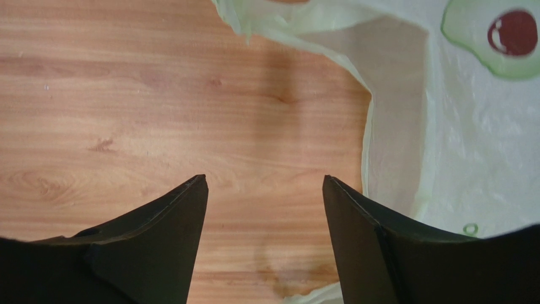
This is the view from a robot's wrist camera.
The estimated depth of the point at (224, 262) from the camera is 27.9 cm.
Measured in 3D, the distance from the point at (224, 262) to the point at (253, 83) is 18.2 cm.
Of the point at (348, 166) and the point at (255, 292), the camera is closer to the point at (348, 166).
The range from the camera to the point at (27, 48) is 20.4 cm.
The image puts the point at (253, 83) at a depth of 22.1 cm.
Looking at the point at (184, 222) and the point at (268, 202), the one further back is the point at (268, 202).
